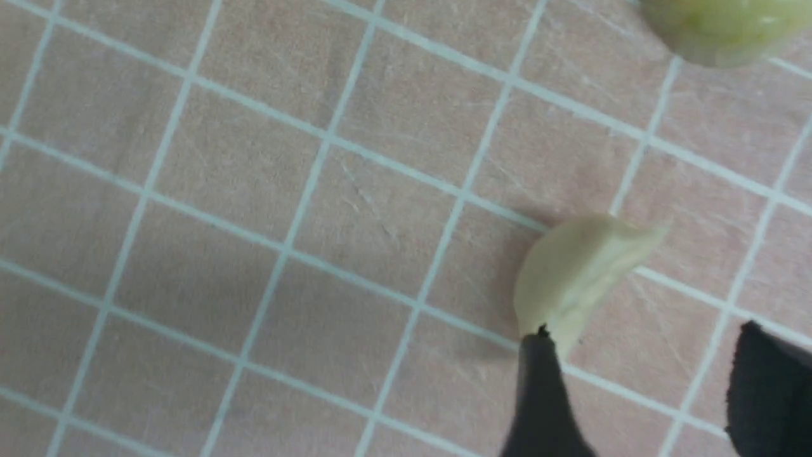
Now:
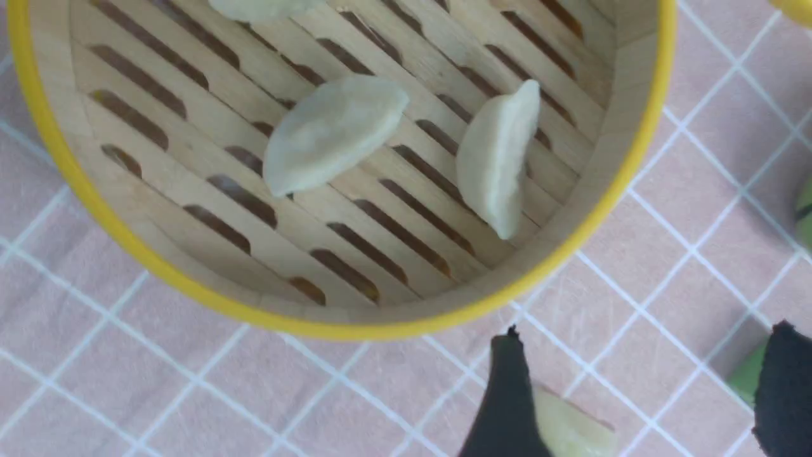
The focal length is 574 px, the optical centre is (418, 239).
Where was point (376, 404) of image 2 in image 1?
[437, 46]
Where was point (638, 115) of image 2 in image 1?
out of view
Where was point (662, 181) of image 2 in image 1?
out of view
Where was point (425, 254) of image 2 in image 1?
out of view
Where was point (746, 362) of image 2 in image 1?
out of view
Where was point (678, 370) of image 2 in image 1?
out of view
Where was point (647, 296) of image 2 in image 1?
out of view
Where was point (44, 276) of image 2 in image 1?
out of view
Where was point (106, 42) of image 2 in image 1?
out of view
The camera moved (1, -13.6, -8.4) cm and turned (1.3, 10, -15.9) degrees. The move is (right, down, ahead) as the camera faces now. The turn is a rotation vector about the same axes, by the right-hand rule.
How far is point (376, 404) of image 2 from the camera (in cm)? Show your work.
Match in image 1: (437, 46)
Lens distortion: small
Corrected for the turn = (437, 46) rotated by (-1.3, -10, 15.9) degrees = (388, 59)
Disparity in y = 59 - 404 = -345 px
Pixels from centre = 59 - 239 = -180 px
Depth = (focal length * move down - pixels from centre * move ahead) / disparity = (574 * (-13.6) - (-180) * (-8.4)) / (-345) = (-7806.4 - 1512) / (-345) = -9318.4 / (-345) = 27.0 cm
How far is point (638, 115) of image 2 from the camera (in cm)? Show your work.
Match in image 1: out of view, so can't triangulate
Depth: about 21.2 cm
